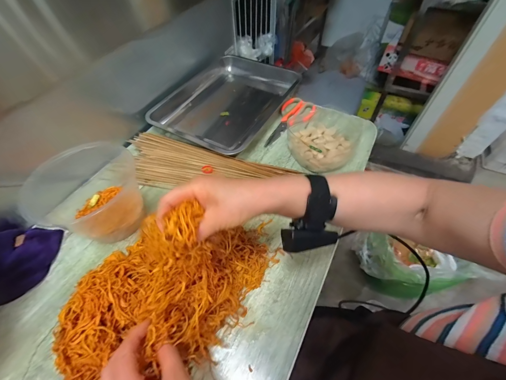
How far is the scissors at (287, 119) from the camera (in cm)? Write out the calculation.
Opposite edges: (265, 142), (316, 110)
Physical size parallel to the image plane ≈ 15.9 cm
Apparent size = sqrt((316 - 265)^2 + (142 - 110)^2) = 60 px
Focal length ≈ 240 px
Depth = focal length * physical size / apparent size = 240 * 15.9 / 60 = 63.6 cm
